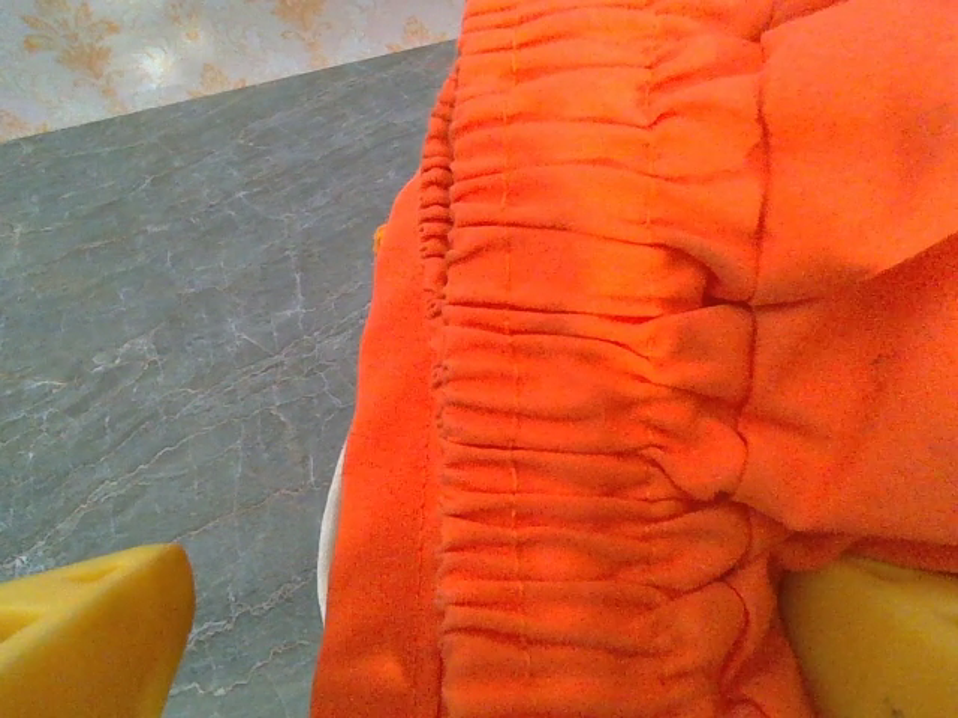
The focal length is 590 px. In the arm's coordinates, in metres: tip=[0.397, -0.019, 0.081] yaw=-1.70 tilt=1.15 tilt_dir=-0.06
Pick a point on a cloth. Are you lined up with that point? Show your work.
Cloth: pixel (660, 352)
Going straight down, the gripper lands at: (487, 574)
Gap right in the picture ~ 0.028 m
Gap up in the picture ~ 0.013 m
Picture right, in the arm's axes = (cos(yaw), sin(yaw)) = (cos(-1.70), sin(-1.70)) = (-0.129, -0.992)
Picture up, in the arm's axes = (-sin(yaw), cos(yaw)) = (0.992, -0.129)
Move = gap right * picture right + gap up * picture up = 0.028 * (-0.129, -0.992) + 0.013 * (0.992, -0.129) = (0.009, -0.029) m
Goal = tip + move = (0.397, -0.019) + (0.009, -0.029) = (0.406, -0.048) m
Distance to move = sqrt(0.009**2 + (-0.029)**2) = 0.030 m
Lined up (within 0.02 m)? 0.030 >= 0.02, so no
